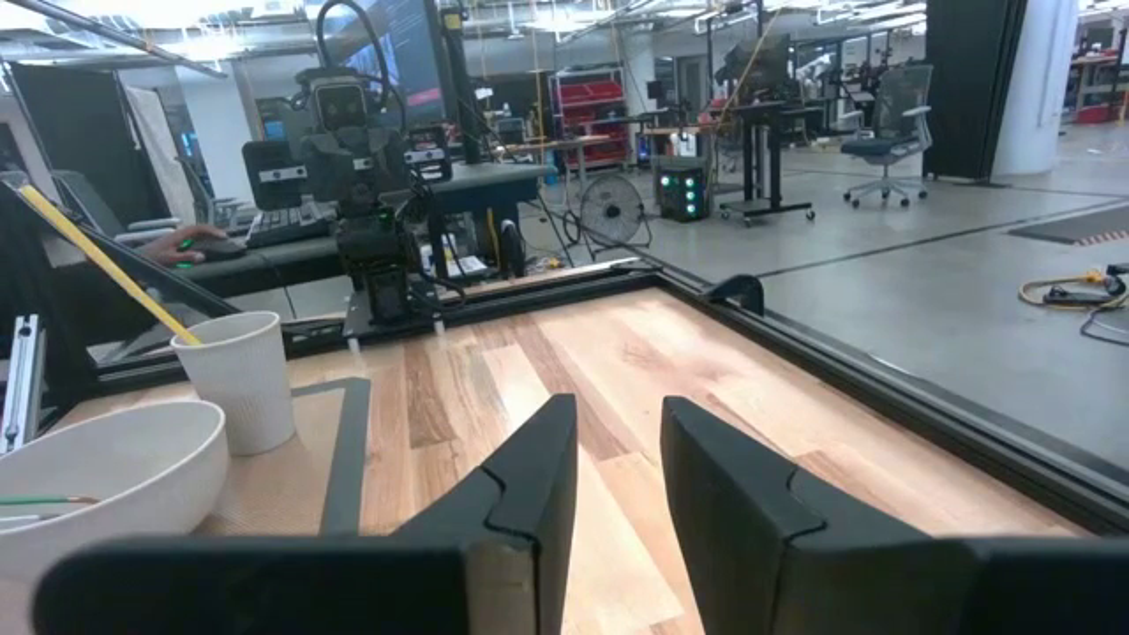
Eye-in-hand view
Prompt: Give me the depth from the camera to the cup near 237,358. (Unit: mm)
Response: 460 mm

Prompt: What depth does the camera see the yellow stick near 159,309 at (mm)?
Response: 437 mm

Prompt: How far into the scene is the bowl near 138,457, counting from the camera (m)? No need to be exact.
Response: 0.44 m

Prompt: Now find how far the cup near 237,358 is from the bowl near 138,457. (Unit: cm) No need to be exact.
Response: 10 cm

